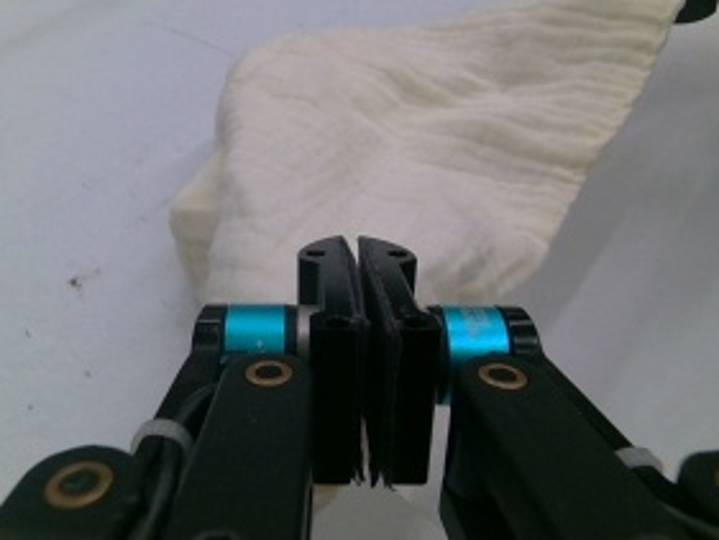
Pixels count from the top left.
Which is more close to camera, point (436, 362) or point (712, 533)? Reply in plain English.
Point (712, 533) is closer.
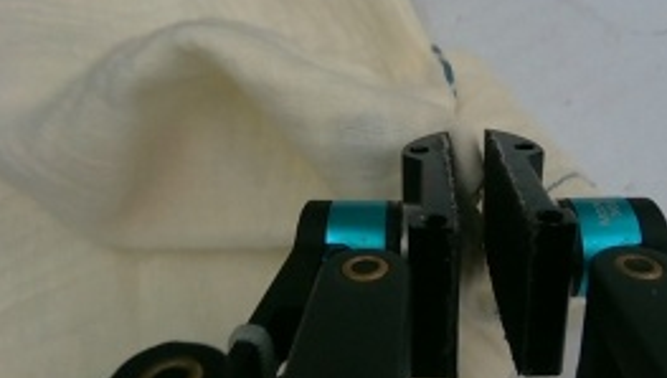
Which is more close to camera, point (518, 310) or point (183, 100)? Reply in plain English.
Point (518, 310) is closer.
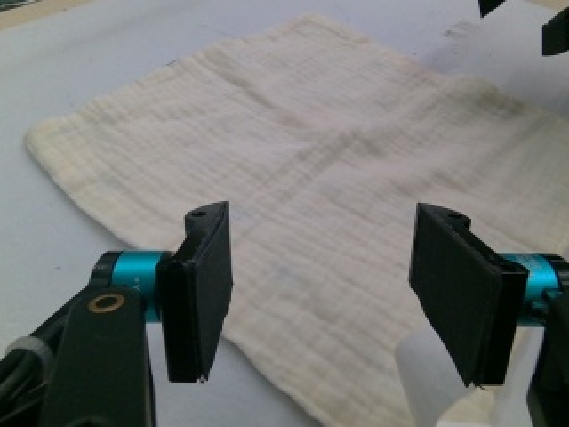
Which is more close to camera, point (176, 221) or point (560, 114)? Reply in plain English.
Point (176, 221) is closer.
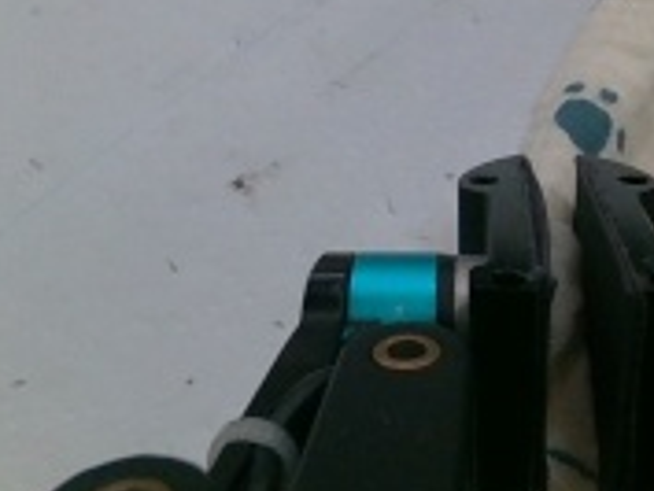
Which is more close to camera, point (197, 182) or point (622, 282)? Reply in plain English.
Point (622, 282) is closer.
